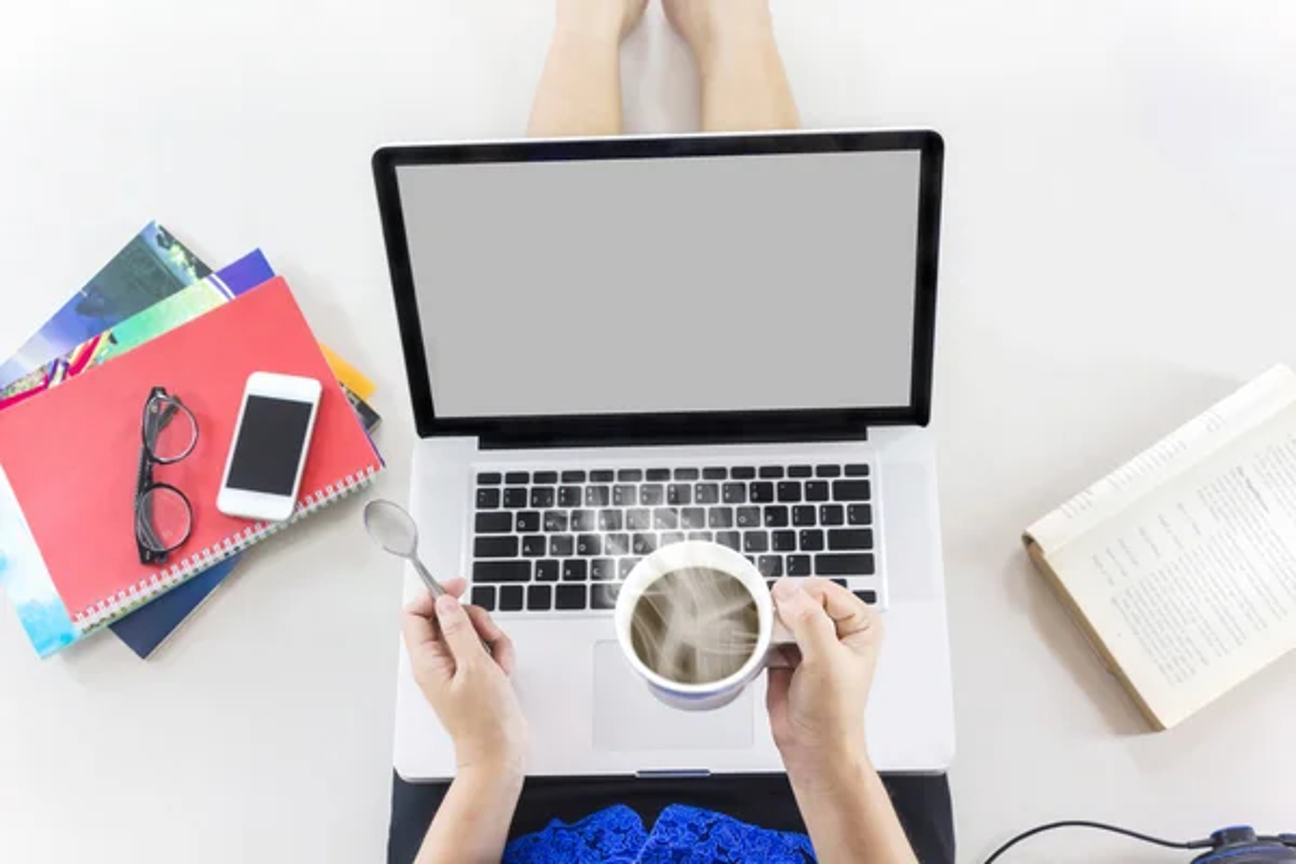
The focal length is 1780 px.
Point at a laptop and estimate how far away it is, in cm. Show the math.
Position in the image: (672, 411)
Edges: (646, 139), (705, 774)
Size in the image = sqrt((705 - 646)**2 + (774 - 139)**2) = 638 px
Actual size ~ 41.9 cm
Depth = focal length * actual size / size in the image = 1780 * 41.9 / 638 = 116.9 cm
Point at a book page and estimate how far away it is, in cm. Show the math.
Position in the image: (1167, 459)
Edges: (1037, 543), (1294, 376)
Size in the image = sqrt((1294 - 1037)**2 + (543 - 376)**2) = 306 px
Actual size ~ 20.5 cm
Depth = focal length * actual size / size in the image = 1780 * 20.5 / 306 = 119.2 cm
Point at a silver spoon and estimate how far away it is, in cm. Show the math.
Position in the image: (400, 541)
Edges: (370, 502), (489, 653)
Size in the image = sqrt((489 - 370)**2 + (653 - 502)**2) = 192 px
Actual size ~ 12.4 cm
Depth = focal length * actual size / size in the image = 1780 * 12.4 / 192 = 115.0 cm
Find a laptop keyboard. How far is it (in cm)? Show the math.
Position in the image: (653, 515)
Edges: (471, 541), (873, 515)
Size in the image = sqrt((873 - 471)**2 + (541 - 515)**2) = 403 px
Actual size ~ 26.9 cm
Depth = focal length * actual size / size in the image = 1780 * 26.9 / 403 = 118.8 cm
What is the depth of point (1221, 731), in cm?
117.3
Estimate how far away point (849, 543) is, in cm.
117.6
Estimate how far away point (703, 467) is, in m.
1.200
